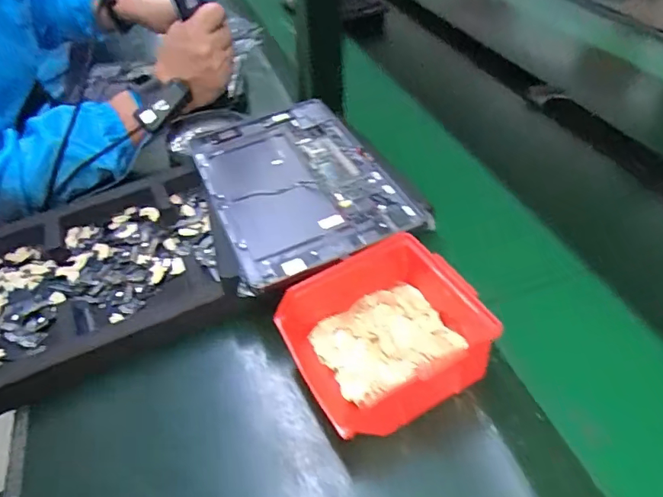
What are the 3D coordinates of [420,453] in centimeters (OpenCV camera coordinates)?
(6.5, 15.0, 35.7)

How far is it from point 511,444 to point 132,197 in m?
0.459

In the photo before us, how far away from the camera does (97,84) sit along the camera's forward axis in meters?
0.801

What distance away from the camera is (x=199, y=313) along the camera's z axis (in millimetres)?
429

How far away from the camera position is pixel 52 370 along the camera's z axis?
407 millimetres

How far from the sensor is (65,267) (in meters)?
0.490

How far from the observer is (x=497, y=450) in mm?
347

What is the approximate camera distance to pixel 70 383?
0.407 meters

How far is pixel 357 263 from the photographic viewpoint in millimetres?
403

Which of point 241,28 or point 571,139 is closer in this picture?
point 571,139

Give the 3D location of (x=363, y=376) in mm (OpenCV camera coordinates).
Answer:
(25, 100, 381)

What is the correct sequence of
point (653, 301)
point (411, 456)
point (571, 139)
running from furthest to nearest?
point (571, 139) → point (653, 301) → point (411, 456)

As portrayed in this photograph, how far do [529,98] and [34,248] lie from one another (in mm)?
693

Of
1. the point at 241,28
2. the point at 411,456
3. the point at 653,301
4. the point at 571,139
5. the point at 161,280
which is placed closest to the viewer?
the point at 411,456

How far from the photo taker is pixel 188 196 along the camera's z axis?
55.8 cm

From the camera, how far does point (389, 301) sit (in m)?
0.424

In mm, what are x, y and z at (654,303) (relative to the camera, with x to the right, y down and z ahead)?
(465, 79, 702)

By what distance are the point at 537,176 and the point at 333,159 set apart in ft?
1.652

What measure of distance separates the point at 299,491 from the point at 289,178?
0.970ft

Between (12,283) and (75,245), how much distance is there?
6.7cm

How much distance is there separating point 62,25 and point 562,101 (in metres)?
0.890

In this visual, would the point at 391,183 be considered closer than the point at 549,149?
Yes

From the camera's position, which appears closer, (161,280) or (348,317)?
(348,317)
